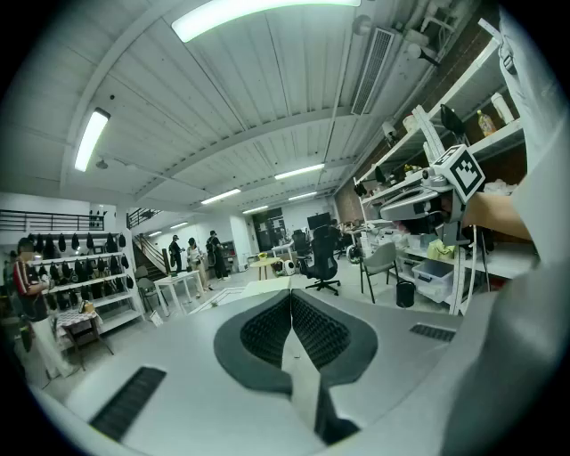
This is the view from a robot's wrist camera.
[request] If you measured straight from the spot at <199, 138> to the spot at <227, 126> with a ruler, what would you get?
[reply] 0.50 m
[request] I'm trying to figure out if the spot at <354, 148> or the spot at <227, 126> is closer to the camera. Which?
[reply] The spot at <227, 126>
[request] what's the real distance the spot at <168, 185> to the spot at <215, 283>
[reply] 3.14 m
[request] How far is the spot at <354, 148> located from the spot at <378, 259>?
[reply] 2.96 m
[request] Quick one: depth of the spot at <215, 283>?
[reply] 3.79 m
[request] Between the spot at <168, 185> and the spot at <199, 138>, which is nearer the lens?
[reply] The spot at <199, 138>
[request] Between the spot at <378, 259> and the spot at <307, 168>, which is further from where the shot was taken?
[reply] The spot at <307, 168>
